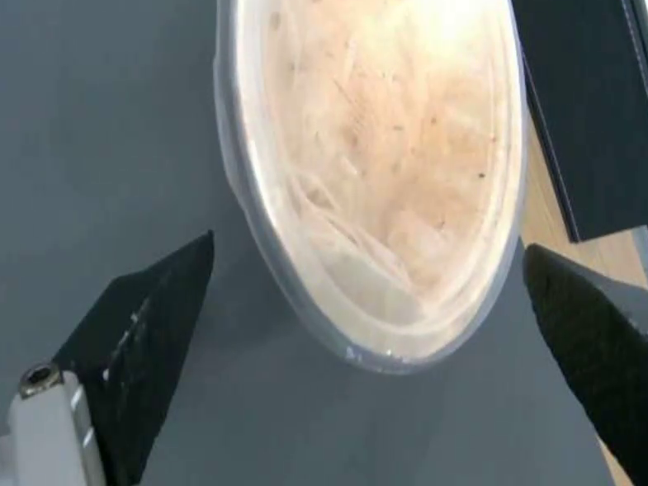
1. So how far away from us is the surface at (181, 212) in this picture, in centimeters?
16.7 cm.
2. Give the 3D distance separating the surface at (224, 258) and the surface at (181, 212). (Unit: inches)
0.9 in.
